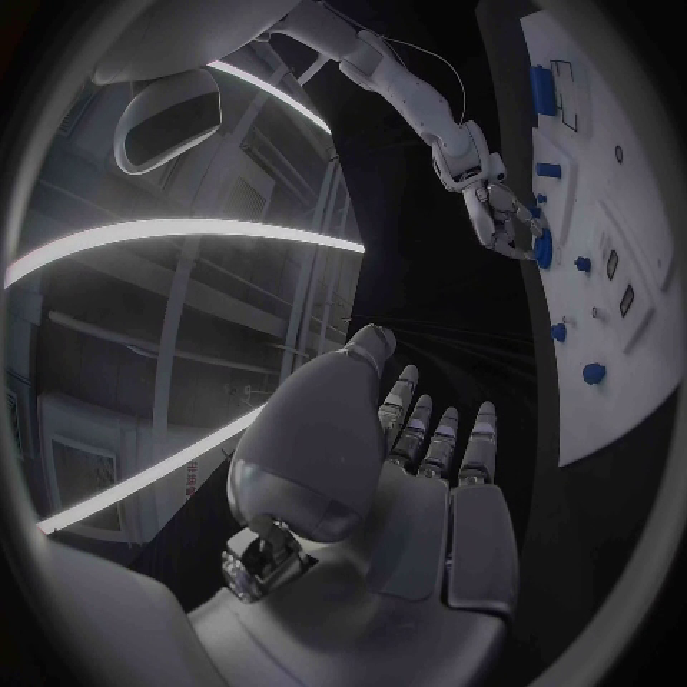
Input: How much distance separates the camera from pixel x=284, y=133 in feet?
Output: 8.3 feet
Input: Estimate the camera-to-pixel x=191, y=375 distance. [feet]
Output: 6.3 feet
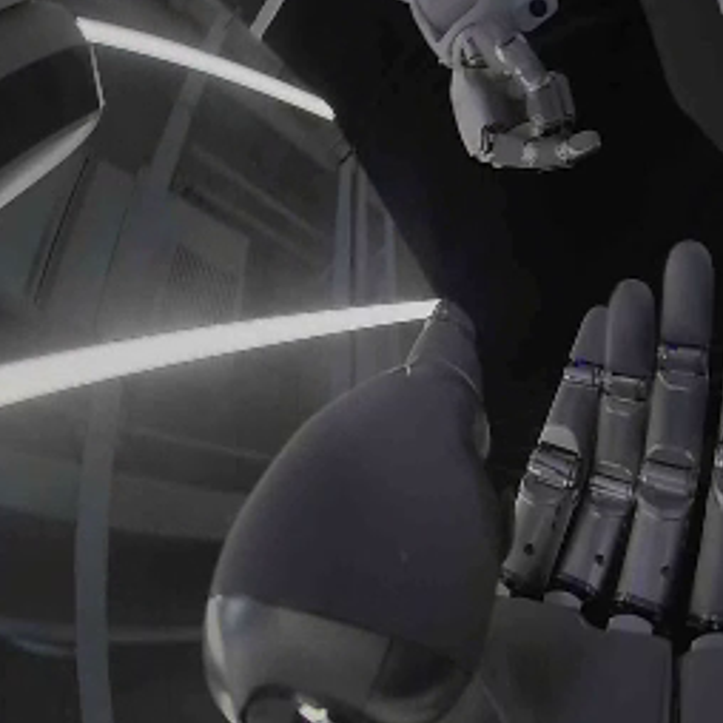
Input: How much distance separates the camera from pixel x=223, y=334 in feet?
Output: 5.4 feet
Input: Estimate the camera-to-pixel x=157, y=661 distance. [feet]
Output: 6.3 feet
